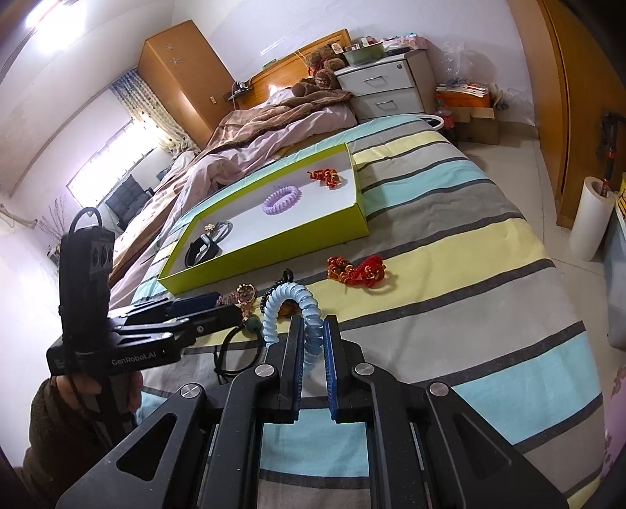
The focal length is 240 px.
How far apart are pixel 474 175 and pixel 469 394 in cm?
19.3

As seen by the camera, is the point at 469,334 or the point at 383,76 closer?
the point at 469,334

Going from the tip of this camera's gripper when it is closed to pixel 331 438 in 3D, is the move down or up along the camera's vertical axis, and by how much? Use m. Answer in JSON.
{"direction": "down", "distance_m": 0.063}

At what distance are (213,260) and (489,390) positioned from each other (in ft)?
0.833

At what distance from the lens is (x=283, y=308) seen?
18.8cm

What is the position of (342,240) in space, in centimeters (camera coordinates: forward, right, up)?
(20.8, 2.7, 1.9)

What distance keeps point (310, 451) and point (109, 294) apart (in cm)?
21.0

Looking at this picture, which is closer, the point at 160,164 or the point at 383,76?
the point at 383,76

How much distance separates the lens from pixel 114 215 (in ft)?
6.718

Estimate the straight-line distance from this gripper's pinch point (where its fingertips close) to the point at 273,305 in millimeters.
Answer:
31

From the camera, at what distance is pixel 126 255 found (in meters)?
0.745

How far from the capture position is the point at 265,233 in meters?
0.280

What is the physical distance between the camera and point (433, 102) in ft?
3.073

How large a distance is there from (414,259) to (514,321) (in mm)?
86

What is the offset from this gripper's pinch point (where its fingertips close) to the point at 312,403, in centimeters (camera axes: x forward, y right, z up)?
(0.0, -0.1, -5.0)

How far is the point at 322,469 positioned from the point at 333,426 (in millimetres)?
28

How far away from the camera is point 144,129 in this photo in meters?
2.028

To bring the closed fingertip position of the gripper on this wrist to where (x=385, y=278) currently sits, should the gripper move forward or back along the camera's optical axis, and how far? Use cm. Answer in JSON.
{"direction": "forward", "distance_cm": 3.9}

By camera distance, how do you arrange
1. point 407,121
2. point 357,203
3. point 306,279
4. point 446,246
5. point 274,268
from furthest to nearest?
point 407,121 → point 274,268 → point 306,279 → point 357,203 → point 446,246

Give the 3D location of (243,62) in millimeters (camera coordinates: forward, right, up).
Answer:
(1680, -659, 1962)

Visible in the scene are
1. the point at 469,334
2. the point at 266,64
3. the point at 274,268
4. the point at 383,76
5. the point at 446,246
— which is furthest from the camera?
the point at 266,64

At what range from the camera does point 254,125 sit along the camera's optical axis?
100.2 centimetres

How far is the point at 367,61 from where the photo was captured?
0.818m

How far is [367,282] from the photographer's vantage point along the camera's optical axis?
0.169m

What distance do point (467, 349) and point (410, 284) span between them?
0.200ft

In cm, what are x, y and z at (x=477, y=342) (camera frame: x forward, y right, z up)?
(10.7, 9.3, -4.5)

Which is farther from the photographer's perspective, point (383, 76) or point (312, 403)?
point (383, 76)
